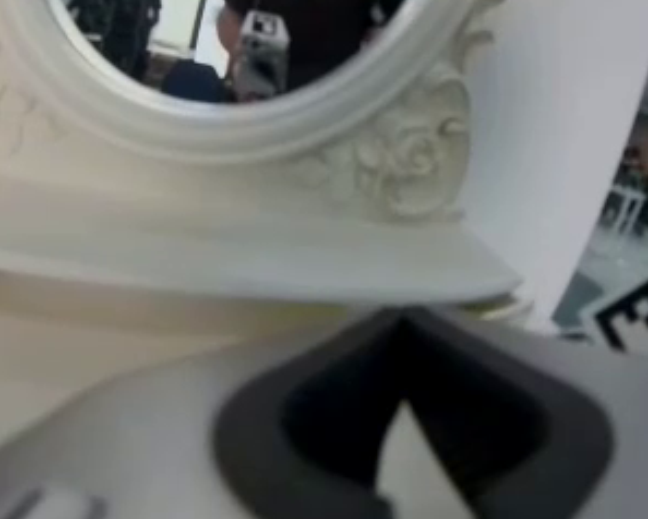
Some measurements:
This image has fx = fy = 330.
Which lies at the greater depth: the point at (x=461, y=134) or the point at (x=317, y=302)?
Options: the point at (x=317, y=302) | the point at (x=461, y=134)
the point at (x=461, y=134)
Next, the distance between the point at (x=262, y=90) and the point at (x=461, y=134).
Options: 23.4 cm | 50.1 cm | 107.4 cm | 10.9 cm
23.4 cm
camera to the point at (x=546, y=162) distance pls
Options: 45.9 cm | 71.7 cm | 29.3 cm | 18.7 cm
45.9 cm
